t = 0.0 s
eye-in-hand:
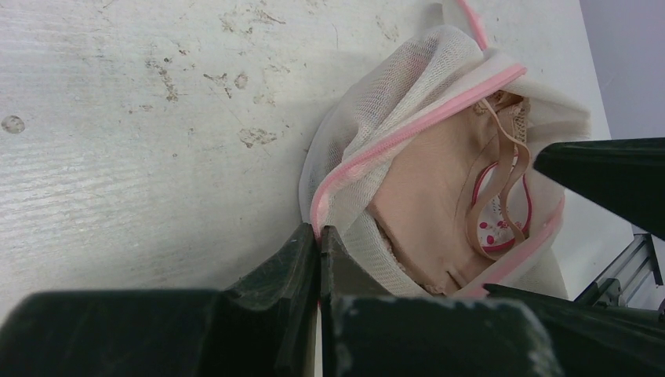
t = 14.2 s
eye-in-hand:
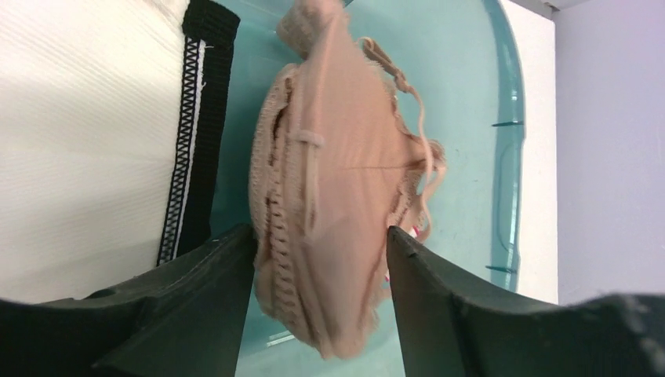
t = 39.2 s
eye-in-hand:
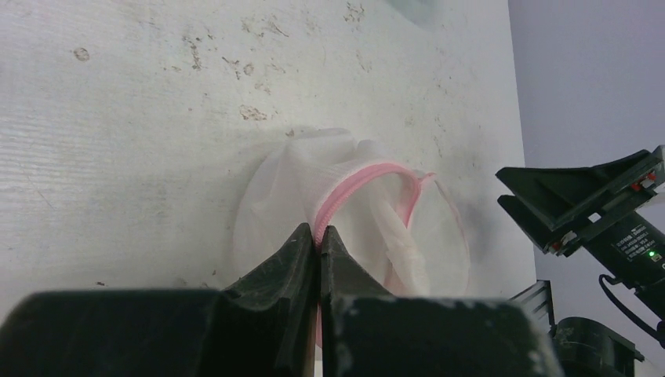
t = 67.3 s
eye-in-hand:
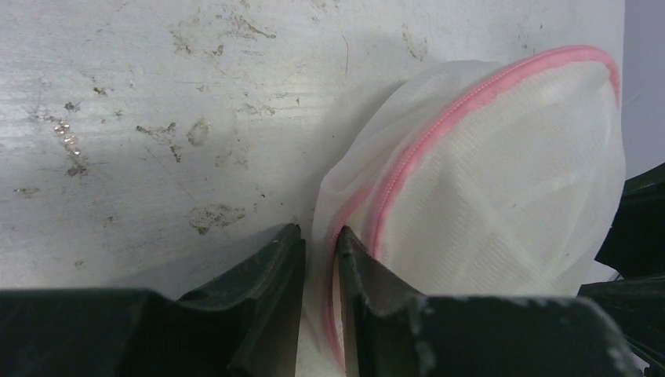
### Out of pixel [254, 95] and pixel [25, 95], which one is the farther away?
That would be pixel [254, 95].

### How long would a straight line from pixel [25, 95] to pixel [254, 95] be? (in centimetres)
About 7.1 cm.

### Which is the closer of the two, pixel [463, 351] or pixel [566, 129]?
Pixel [463, 351] is the nearer one.

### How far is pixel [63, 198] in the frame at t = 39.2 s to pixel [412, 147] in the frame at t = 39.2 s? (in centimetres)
Straight line: 32.3 cm.

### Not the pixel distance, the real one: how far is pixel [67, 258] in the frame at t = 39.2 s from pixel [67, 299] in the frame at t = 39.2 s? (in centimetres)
Approximately 16.3 cm.

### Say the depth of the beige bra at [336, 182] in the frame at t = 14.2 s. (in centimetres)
Maybe 12.5 cm.

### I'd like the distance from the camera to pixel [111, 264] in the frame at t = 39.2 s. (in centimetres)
The camera is 17.2 cm from pixel [111, 264] in the frame at t = 39.2 s.

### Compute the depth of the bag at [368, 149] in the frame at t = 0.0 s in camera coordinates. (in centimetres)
Approximately 13.4 cm.

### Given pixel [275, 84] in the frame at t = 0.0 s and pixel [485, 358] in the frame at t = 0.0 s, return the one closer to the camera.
Pixel [485, 358] in the frame at t = 0.0 s is nearer.

